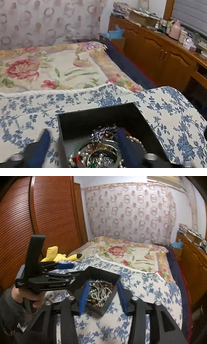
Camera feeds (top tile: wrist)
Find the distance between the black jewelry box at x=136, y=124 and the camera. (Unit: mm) 215 mm.
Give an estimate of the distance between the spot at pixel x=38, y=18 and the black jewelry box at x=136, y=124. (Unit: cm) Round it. About 186 cm.
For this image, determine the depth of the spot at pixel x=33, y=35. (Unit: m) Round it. 1.61 m, roughly.
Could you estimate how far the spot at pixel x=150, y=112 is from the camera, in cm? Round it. It's roughly 30 cm from the lens.
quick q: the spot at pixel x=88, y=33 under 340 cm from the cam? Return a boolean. True
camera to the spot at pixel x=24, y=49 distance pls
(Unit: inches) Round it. It's 41 in away.
